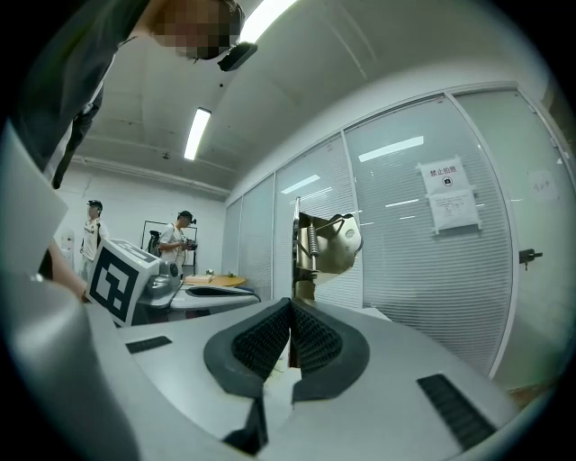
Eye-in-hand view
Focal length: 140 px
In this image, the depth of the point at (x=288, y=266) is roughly 1.5 m.
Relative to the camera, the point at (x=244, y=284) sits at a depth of 2.2 m.
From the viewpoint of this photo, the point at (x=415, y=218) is 0.7 m away.
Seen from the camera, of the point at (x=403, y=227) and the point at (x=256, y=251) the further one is the point at (x=256, y=251).
